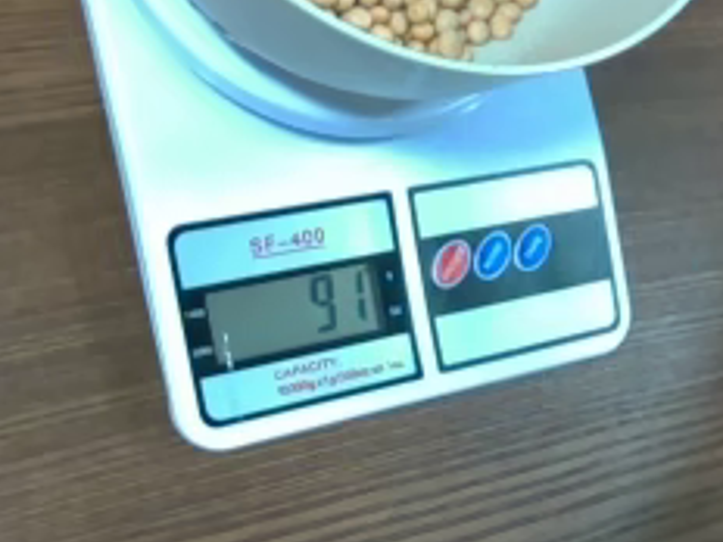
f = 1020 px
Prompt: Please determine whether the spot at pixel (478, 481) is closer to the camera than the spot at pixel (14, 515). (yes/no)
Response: no

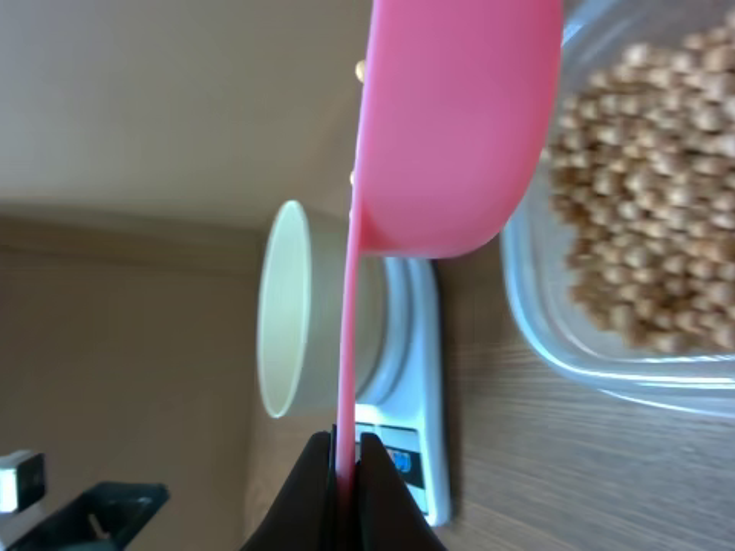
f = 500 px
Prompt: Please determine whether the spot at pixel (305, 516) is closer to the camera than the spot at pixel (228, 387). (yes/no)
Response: yes

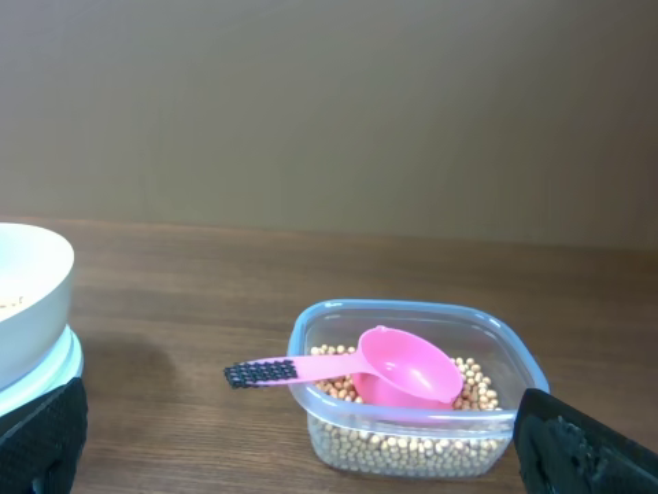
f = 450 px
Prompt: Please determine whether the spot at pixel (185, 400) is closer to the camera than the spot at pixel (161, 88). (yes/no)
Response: yes

